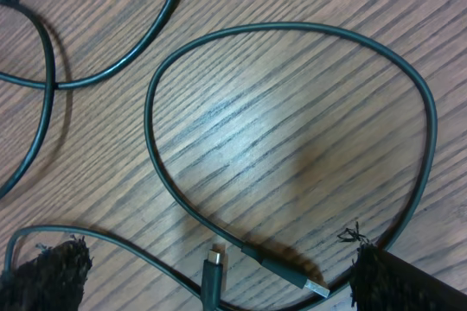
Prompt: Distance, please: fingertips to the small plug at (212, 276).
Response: 6.7 centimeters from the fingertips.

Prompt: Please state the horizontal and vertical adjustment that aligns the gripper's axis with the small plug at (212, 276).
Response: Shift 0.7 centimeters left and 5.3 centimeters down.

